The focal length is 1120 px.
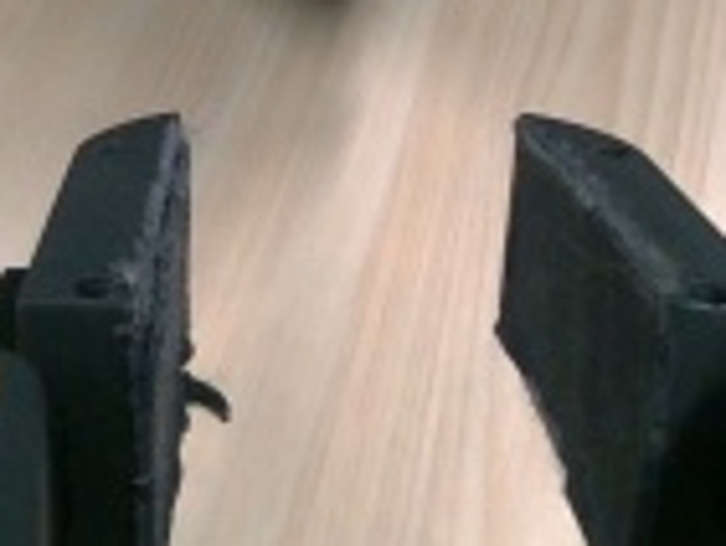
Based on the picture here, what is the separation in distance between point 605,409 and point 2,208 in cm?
14.4

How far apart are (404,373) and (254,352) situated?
26mm

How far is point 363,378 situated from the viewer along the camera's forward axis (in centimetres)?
19.3

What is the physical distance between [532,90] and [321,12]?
47 mm

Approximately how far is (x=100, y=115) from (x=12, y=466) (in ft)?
0.530

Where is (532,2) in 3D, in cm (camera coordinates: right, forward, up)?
(3.7, 24.4, 5.9)

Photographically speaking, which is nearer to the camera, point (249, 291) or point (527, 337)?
point (527, 337)

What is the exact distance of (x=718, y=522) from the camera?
0.084 meters

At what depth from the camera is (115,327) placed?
0.073m

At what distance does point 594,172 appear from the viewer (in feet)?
0.313

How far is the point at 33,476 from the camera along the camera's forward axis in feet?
0.205

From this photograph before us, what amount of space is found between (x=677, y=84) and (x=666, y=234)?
0.522 ft

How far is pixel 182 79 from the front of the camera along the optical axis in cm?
22.2

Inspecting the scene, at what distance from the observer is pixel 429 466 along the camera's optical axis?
18.6cm

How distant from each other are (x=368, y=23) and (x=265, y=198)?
5.0 cm

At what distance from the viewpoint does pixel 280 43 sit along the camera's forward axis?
0.755ft

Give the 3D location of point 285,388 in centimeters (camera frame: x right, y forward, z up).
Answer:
(-1.3, 19.1, -1.9)

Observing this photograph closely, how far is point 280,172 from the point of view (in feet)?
0.699

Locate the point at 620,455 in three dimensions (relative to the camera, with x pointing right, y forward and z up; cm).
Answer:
(1.8, 8.6, -1.3)
